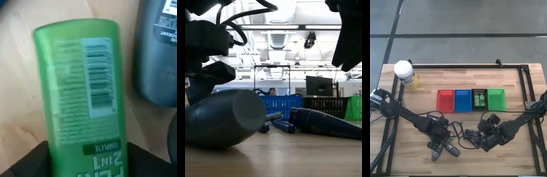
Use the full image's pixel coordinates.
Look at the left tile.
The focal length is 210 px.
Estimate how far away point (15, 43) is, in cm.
10.4
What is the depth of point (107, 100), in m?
0.083
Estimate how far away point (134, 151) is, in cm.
9.3
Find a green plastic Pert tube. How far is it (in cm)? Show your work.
Location: (83, 106)
Edge pixels: (47, 128), (124, 120)
Size in the image = sqrt((124 - 47)^2 + (128 - 120)^2) = 77 px
Real size: about 3.2 cm
Depth = focal length * real size / size in the image = 210 * 3.2 / 77 = 8.7 cm
